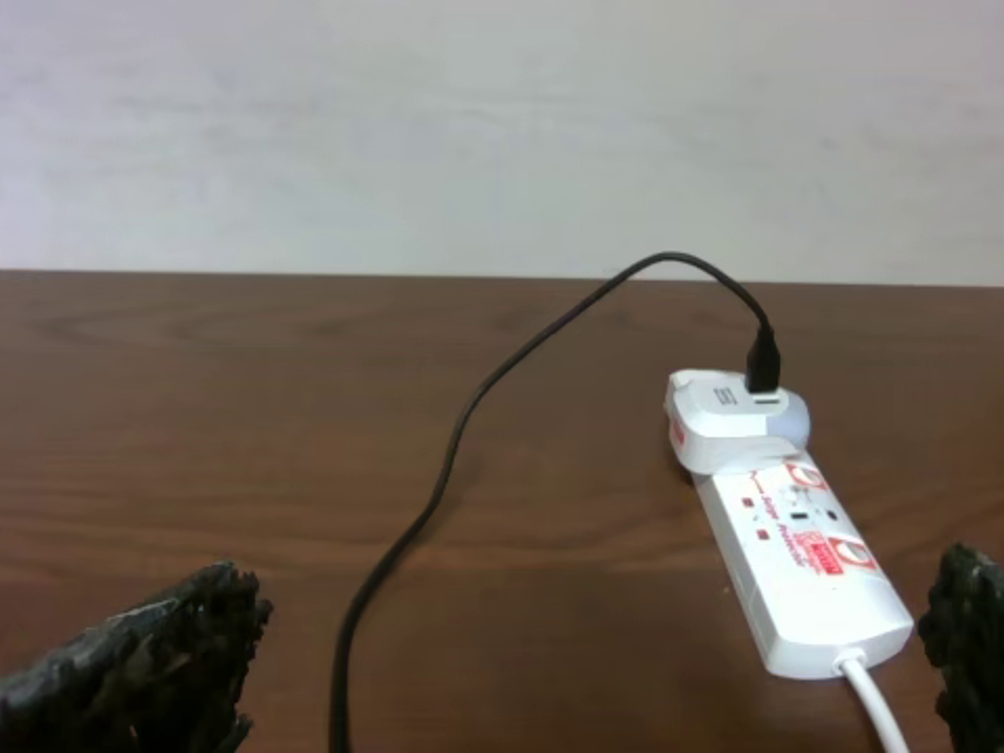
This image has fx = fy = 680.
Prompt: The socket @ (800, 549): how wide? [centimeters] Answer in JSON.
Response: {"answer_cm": 6.3}

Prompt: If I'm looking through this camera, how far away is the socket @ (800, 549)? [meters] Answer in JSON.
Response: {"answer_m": 0.302}

